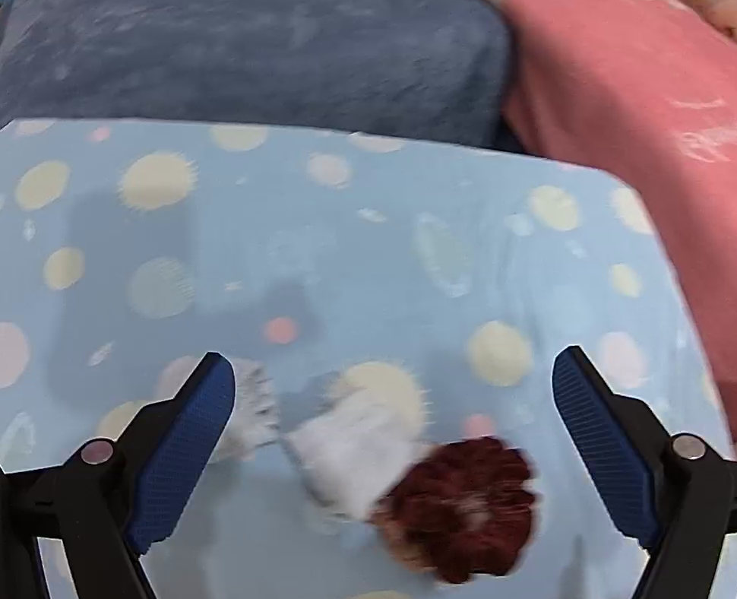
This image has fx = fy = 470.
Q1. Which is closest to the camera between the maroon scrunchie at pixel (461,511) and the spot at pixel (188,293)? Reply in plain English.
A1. I'd say the maroon scrunchie at pixel (461,511).

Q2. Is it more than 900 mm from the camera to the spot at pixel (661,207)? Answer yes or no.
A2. No.

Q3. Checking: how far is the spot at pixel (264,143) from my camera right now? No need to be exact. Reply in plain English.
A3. It's 368 mm away.

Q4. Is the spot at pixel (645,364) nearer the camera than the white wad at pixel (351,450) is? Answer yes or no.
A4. No.

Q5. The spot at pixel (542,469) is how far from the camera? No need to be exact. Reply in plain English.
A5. Approximately 272 mm.

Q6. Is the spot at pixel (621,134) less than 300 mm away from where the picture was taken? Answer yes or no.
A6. No.

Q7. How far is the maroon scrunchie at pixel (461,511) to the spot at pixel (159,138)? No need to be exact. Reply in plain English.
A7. approx 356 mm

